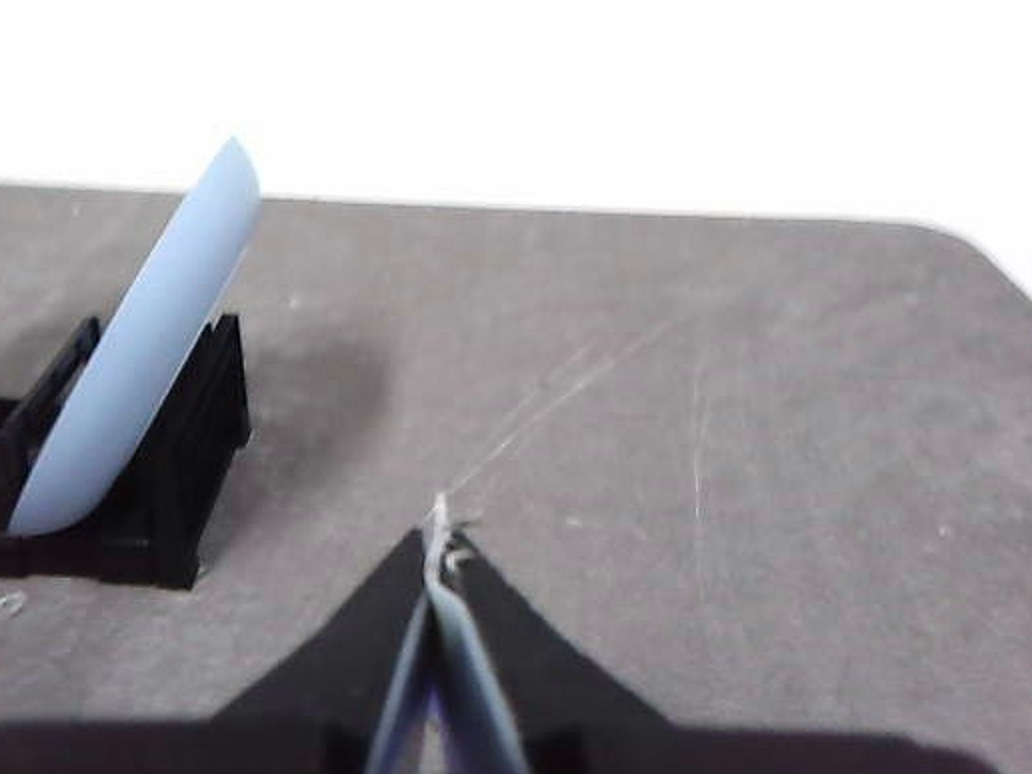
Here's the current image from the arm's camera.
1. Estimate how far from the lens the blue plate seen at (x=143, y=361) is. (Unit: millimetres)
approx. 318 mm
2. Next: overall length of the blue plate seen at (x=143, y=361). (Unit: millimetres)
approx. 174 mm
